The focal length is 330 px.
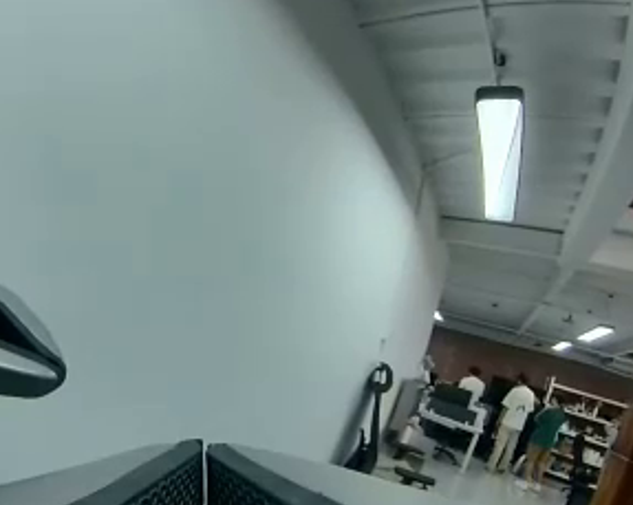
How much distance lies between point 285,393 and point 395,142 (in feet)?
4.964

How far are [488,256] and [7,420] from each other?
4.826 meters

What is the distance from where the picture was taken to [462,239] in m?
3.414

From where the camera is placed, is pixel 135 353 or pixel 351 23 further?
pixel 351 23

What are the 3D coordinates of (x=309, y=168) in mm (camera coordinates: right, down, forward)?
(-17, -300, 1208)

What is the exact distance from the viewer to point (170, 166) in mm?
694

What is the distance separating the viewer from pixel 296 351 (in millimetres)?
1330

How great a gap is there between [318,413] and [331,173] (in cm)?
118.7

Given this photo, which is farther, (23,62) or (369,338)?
(369,338)

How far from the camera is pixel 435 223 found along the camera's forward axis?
3.252m

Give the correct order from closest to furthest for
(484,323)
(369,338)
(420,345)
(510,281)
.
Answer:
(369,338)
(420,345)
(510,281)
(484,323)

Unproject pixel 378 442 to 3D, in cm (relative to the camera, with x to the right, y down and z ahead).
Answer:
(44.8, 118.3, 200.4)

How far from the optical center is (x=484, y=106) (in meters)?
1.363

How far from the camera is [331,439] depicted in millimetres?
1953

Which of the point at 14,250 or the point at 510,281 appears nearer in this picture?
the point at 14,250

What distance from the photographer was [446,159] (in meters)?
2.511

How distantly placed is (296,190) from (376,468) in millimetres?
1847

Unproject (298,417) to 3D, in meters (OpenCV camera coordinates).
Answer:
(-0.052, 0.772, 1.475)

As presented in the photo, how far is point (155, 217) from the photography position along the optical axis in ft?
2.219

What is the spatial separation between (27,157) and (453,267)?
531.0 centimetres

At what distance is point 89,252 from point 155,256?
16.4cm

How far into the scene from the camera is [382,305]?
2.200 m

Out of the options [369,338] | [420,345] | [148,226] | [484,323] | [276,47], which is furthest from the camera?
[484,323]
